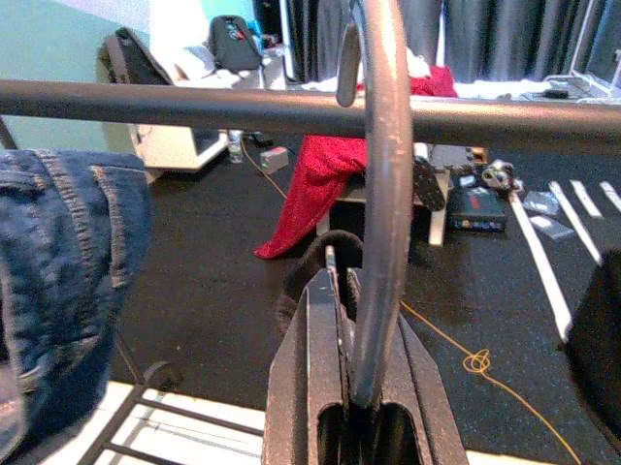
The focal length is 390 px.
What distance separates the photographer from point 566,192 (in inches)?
67.09

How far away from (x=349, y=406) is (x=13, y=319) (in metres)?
0.283

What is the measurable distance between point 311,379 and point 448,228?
1545 mm

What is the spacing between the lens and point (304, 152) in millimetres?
1256

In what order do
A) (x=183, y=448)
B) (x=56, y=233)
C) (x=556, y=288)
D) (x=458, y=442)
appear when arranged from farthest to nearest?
(x=556, y=288) > (x=183, y=448) > (x=56, y=233) > (x=458, y=442)

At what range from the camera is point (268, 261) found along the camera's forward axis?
4.703ft

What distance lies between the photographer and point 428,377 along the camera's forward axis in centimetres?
7.2

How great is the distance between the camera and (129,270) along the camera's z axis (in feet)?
1.167

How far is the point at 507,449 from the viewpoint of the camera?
84.7 centimetres

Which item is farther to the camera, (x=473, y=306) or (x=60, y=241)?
(x=473, y=306)

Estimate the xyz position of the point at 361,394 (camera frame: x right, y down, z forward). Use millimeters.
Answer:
(8, 27, 63)

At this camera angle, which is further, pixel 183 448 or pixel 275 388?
pixel 183 448

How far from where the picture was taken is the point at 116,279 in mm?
343

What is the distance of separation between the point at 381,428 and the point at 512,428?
3.347 feet

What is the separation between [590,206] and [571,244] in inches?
12.69

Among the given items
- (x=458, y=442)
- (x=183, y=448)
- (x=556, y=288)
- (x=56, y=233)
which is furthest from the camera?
(x=556, y=288)

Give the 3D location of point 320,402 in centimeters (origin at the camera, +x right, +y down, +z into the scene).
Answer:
(0.2, 2.9, 6.5)

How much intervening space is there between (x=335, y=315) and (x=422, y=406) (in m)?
0.024

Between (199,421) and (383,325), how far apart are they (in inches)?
40.01

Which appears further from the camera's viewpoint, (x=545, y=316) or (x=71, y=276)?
(x=545, y=316)

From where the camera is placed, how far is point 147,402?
87.4 cm

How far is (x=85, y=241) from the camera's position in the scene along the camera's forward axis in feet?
1.051

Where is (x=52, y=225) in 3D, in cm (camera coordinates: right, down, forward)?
(-19.8, -0.1, 29.9)
